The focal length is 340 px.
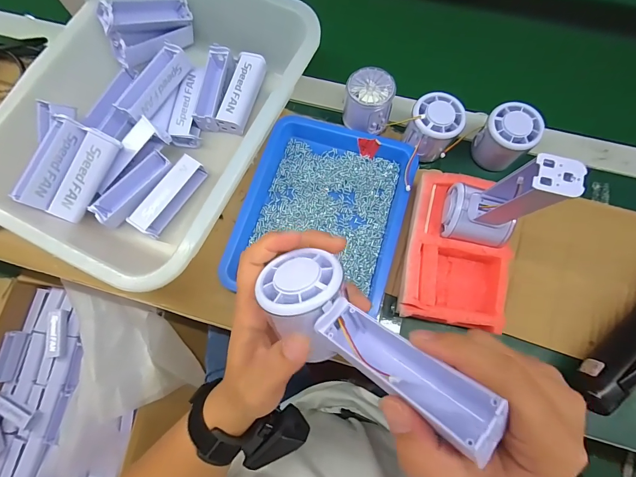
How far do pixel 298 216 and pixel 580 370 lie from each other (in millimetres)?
319

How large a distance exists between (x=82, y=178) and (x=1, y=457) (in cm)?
73.8

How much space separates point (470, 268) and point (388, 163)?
0.15 metres

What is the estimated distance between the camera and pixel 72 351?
2.462 ft

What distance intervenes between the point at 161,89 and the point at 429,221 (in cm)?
34.3

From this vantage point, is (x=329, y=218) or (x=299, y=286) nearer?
(x=299, y=286)

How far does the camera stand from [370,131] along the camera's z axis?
0.41 m

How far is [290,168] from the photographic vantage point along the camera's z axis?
0.41 m

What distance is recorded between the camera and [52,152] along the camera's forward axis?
355 mm

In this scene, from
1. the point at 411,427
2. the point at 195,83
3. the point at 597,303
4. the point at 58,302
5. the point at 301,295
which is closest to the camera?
the point at 411,427

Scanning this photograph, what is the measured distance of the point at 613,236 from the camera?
36.3 centimetres

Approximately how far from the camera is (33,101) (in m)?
0.36

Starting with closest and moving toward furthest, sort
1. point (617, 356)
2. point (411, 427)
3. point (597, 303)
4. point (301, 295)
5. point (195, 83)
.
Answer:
point (411, 427) < point (301, 295) < point (617, 356) < point (597, 303) < point (195, 83)

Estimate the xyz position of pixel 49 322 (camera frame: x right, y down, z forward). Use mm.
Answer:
(-594, 187, 744)

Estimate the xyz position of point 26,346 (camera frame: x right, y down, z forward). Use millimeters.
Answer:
(-649, 241, 749)

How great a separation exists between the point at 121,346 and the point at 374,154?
1.939 ft

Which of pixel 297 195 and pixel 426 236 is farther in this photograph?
pixel 297 195

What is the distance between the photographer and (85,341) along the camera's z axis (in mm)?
628

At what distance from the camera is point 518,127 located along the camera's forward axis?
353 millimetres

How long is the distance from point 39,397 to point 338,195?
2.685 ft

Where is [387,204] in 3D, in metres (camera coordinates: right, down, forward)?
(0.080, -0.039, 0.388)

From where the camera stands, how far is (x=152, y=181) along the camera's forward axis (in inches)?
15.27

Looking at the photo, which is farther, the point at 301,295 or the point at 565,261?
the point at 565,261
